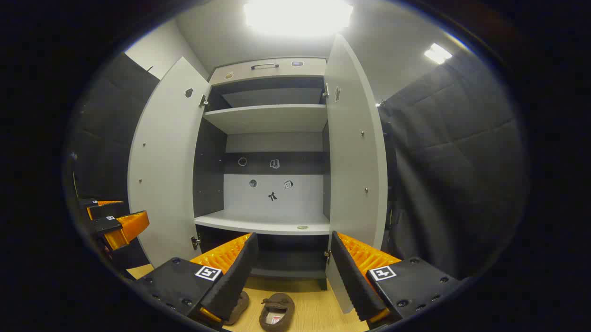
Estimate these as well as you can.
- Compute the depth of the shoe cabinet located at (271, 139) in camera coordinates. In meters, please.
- 0.738 m
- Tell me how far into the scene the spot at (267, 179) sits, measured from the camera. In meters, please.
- 0.703 m
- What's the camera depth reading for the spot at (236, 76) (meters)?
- 0.488 m
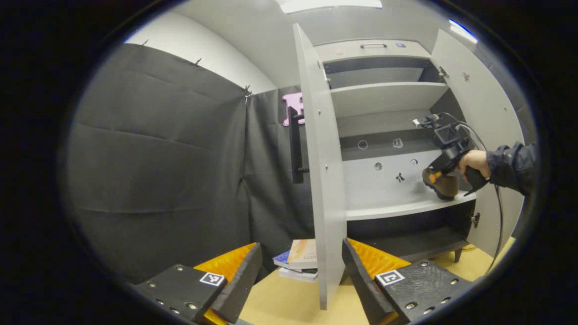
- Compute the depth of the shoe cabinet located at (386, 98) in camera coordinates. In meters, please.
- 0.495 m
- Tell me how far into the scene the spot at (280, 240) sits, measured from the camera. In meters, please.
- 1.061 m
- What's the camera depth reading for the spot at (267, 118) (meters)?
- 1.268 m
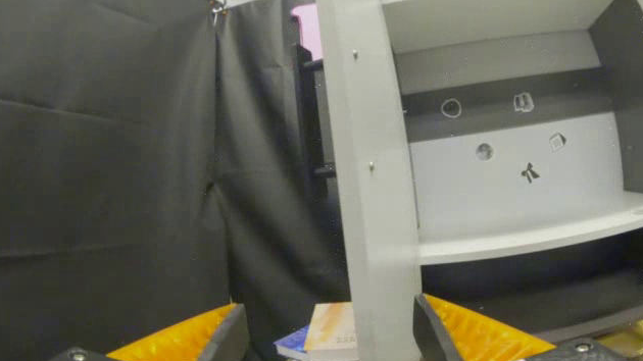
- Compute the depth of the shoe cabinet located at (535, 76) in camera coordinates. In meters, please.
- 0.586 m
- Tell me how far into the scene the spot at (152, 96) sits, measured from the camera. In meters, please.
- 0.963 m
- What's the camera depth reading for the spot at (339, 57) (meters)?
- 0.216 m
